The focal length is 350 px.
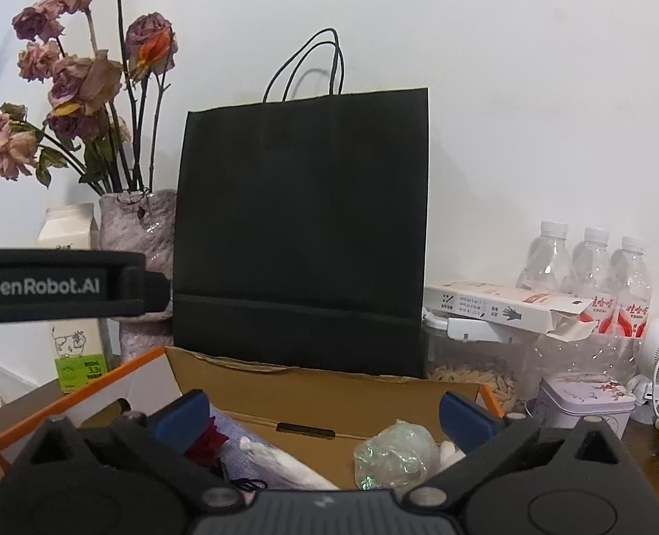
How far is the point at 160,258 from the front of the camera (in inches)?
14.02

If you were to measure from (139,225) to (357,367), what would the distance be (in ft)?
0.885

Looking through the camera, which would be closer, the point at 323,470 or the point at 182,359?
the point at 323,470

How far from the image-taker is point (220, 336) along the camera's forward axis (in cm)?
34.0

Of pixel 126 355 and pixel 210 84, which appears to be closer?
pixel 126 355

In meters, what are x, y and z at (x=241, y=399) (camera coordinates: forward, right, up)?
(0.331, -0.090, -0.131)

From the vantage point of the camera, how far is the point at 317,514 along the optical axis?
0.047 metres

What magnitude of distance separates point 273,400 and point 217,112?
11.71 inches

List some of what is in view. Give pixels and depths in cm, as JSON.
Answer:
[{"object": "box", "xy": [325, 388], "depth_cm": 31.0}, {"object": "glove", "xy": [282, 464], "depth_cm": 14.6}, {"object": "bag", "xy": [301, 233], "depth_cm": 31.5}]

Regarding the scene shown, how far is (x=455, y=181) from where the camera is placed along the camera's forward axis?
15.22 inches

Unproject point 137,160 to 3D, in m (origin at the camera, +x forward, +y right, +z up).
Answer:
(0.328, -0.203, 0.121)

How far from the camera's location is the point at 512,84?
35.4 cm

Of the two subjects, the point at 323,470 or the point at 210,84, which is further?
the point at 210,84

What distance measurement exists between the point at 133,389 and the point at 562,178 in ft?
1.722

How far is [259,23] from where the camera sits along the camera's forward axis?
40.9 centimetres

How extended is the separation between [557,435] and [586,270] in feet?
1.219

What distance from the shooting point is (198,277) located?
34.4cm

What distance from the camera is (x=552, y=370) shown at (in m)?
0.329
